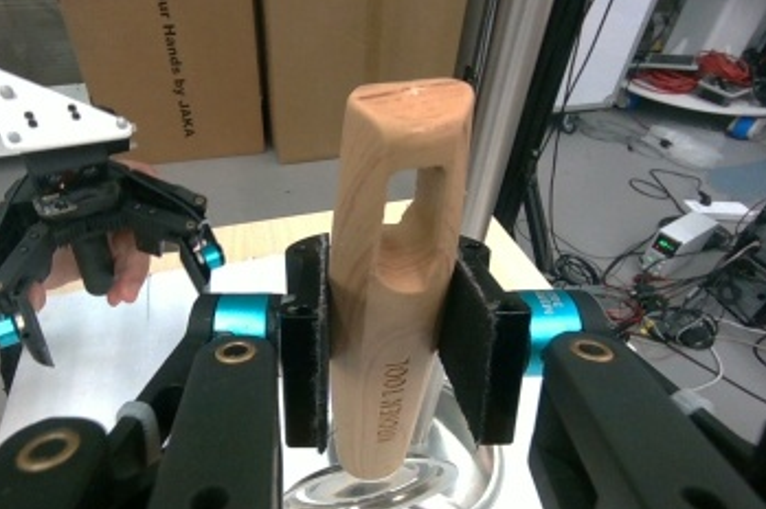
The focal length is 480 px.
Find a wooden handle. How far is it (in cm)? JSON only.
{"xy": [407, 119], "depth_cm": 7.1}
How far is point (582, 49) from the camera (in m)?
2.10
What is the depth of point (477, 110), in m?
0.20
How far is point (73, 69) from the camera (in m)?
2.46
